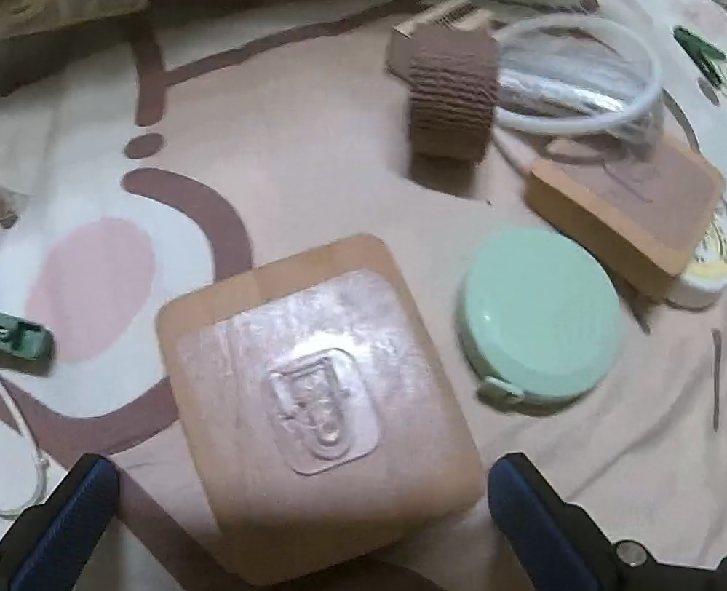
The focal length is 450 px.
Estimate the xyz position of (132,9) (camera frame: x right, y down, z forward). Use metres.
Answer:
(-0.095, -0.130, 0.148)

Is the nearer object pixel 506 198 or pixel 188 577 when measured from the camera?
pixel 188 577

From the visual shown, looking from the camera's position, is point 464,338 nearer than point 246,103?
Yes

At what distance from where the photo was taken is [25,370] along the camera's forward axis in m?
0.101

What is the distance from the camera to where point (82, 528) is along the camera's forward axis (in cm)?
7.3

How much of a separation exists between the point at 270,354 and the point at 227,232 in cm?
4.5

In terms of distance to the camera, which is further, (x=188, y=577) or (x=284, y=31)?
(x=284, y=31)

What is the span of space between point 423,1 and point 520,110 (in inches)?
3.75

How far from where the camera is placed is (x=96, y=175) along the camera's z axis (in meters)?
0.129

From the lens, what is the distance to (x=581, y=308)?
0.378ft

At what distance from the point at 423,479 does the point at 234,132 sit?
0.397 ft

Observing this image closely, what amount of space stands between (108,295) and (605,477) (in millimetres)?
153

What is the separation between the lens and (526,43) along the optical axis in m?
0.165

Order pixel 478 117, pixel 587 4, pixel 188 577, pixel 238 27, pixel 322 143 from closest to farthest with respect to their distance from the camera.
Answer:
pixel 188 577, pixel 478 117, pixel 322 143, pixel 238 27, pixel 587 4

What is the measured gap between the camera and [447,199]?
0.457 feet

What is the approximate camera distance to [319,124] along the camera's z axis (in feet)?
0.475

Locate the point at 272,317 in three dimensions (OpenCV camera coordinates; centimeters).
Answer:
(-2.1, 0.5, 10.4)

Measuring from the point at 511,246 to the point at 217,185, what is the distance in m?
0.089

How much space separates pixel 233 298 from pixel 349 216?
45 millimetres

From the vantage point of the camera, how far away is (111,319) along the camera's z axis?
0.365 ft

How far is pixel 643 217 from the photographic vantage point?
0.402ft

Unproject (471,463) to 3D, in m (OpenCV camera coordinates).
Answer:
(0.026, 0.039, 0.098)

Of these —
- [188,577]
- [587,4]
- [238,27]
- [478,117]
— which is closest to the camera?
[188,577]
